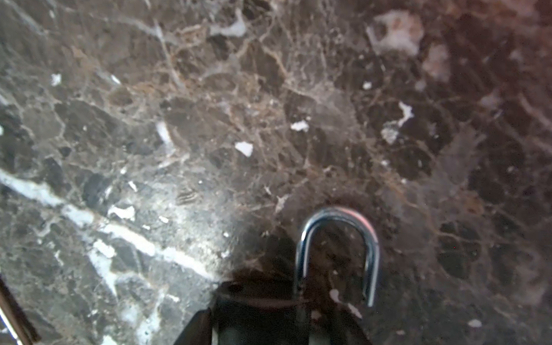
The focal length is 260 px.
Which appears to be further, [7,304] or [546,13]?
[7,304]

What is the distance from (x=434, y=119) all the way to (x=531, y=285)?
0.209 feet

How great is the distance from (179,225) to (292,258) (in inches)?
1.71

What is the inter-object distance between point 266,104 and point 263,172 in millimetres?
21

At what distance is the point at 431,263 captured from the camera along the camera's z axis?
0.302 feet

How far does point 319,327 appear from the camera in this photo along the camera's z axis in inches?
3.85

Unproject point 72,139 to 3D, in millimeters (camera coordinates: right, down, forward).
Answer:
(-75, -11, 93)

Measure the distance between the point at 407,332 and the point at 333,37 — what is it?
10.1 cm

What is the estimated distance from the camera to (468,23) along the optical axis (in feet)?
0.265

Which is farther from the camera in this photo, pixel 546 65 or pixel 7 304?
pixel 7 304

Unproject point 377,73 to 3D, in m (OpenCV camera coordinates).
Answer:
(0.032, -0.030, 0.084)

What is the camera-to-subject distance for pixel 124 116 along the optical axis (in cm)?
9.1

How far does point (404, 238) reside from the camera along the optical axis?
0.091 m

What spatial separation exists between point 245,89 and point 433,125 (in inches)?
2.46

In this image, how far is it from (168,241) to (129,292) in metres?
0.027

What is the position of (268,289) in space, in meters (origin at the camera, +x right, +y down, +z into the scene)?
(-0.003, 0.038, 0.091)

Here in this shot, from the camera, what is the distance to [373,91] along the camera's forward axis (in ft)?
0.279

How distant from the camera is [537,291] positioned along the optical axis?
91 mm

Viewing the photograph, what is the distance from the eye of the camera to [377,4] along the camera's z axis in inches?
3.20

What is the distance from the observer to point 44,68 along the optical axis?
3.56 inches
